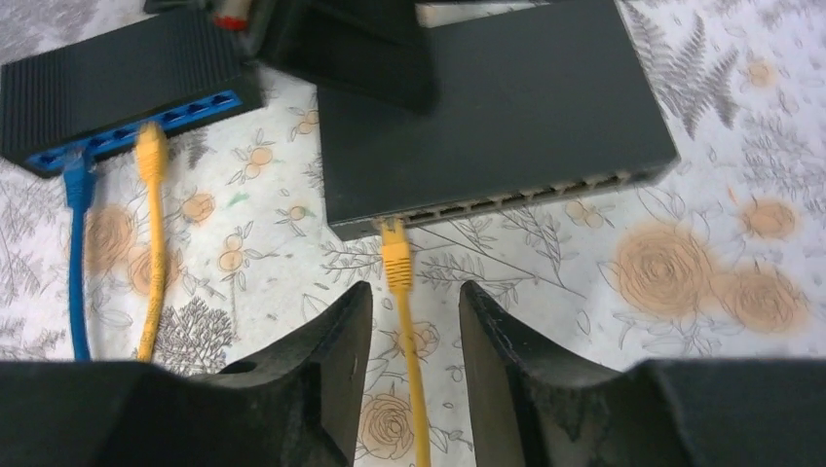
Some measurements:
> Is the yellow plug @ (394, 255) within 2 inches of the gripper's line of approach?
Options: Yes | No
Yes
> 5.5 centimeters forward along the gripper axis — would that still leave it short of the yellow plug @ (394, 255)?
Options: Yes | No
No
